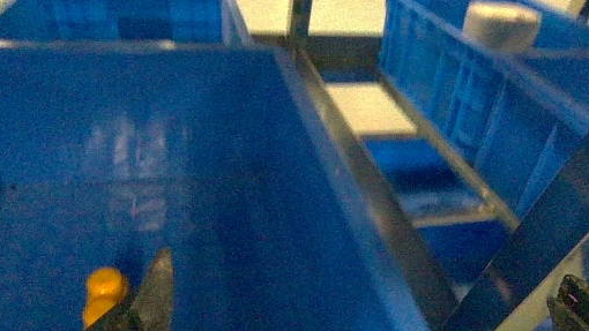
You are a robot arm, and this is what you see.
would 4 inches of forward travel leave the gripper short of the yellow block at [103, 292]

Yep

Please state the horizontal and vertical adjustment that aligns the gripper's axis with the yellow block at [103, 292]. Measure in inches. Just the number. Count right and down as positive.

[-7.1, 7.5]

